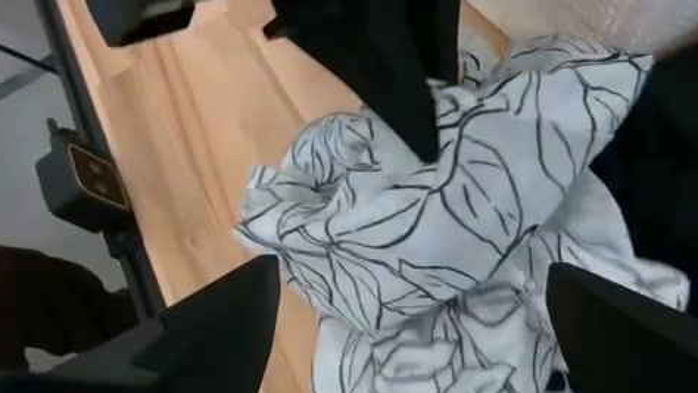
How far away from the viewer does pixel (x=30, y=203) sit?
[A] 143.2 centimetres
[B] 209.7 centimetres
[A] 143.2 centimetres
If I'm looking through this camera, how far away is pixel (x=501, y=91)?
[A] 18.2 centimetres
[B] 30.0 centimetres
[A] 18.2 centimetres
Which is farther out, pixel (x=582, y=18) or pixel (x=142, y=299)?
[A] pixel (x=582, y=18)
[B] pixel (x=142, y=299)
[B] pixel (x=142, y=299)
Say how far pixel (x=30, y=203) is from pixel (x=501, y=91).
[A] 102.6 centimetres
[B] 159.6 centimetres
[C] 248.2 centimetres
[B] 159.6 centimetres
